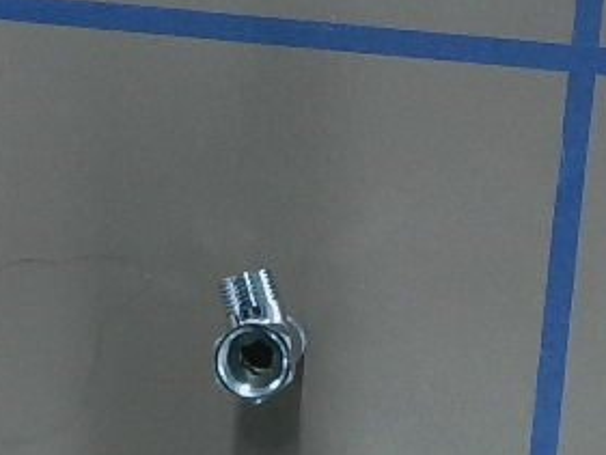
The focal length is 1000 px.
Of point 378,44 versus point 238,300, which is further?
point 378,44

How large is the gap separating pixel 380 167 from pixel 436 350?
0.07 meters

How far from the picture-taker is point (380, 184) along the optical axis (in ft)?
1.22

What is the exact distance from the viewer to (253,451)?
1.238 feet

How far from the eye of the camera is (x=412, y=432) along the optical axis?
0.37 meters

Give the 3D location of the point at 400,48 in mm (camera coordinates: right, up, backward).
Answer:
(36, 67, -371)

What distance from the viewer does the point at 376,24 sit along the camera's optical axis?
1.220 ft

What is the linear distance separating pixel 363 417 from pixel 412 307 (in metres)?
0.04

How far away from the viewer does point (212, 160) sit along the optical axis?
0.38 meters

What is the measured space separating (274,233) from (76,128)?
3.32 inches

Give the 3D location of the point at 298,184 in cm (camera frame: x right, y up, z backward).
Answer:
(-0.1, 1.6, -37.5)

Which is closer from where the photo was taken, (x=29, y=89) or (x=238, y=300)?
(x=238, y=300)

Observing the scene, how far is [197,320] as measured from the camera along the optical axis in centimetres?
38.0

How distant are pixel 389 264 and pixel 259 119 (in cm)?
7.2

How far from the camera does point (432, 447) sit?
0.37m

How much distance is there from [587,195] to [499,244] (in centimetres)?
3.8

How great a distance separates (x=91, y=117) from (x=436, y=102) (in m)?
0.13

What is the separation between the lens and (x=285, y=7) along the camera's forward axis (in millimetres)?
376

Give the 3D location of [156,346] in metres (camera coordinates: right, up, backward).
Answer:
(-0.055, -0.045, -0.381)

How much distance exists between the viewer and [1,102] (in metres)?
0.39

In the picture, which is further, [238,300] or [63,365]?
[63,365]
